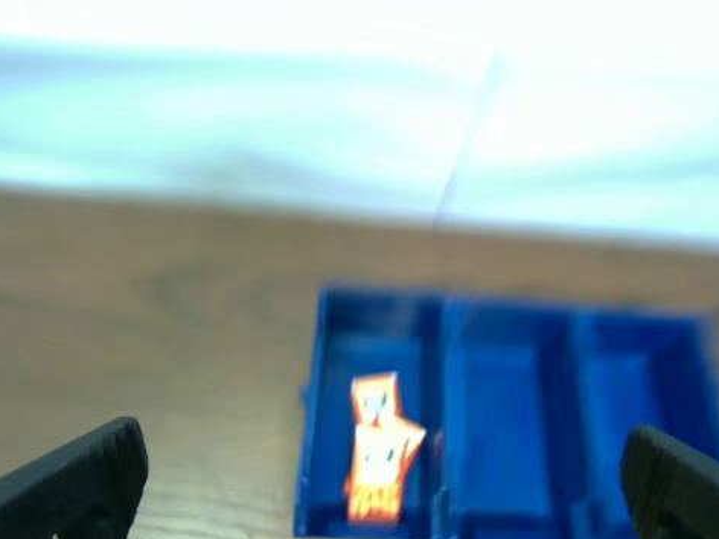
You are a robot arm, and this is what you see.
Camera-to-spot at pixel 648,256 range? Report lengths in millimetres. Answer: 511 mm.
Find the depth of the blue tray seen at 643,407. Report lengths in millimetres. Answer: 421 mm.
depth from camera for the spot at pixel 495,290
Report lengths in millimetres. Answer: 479 mm.
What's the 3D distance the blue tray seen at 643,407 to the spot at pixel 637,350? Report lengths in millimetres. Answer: 50 mm.
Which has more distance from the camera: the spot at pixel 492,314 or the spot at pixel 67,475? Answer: The spot at pixel 492,314.
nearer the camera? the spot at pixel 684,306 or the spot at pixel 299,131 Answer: The spot at pixel 299,131.
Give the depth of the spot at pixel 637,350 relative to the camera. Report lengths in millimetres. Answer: 421 mm.
